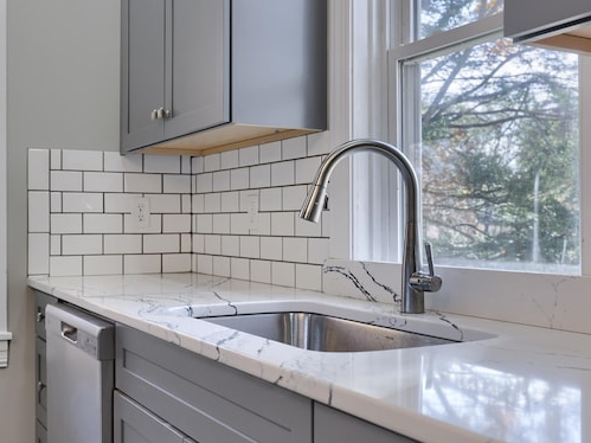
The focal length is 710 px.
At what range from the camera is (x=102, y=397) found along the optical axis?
5.96 ft

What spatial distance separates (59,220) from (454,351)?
2.04m

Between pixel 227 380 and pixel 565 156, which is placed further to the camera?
pixel 565 156

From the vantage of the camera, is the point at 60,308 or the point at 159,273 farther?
the point at 159,273

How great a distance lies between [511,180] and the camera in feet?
5.52

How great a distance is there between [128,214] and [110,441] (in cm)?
127

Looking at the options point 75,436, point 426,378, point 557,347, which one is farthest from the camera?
point 75,436

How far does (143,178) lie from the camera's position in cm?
295

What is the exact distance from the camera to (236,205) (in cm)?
267

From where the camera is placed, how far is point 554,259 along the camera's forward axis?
1556mm

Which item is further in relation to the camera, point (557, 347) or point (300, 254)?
point (300, 254)

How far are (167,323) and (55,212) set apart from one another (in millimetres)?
1517

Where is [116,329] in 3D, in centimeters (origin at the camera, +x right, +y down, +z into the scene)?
(-45, 28, 179)

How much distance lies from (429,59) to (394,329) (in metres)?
0.78

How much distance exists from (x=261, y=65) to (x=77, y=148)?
3.61 feet

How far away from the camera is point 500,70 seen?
1.72 m

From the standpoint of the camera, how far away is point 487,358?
1077mm

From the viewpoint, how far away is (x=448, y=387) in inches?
34.6

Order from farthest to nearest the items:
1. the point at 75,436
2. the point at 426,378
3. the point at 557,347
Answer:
the point at 75,436 → the point at 557,347 → the point at 426,378

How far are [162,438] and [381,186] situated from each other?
0.96m

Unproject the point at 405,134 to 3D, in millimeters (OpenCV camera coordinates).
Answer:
(310, -245, 2008)

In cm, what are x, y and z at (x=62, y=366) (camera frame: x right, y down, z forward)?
(-72, 45, 218)

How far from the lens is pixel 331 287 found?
2.09m
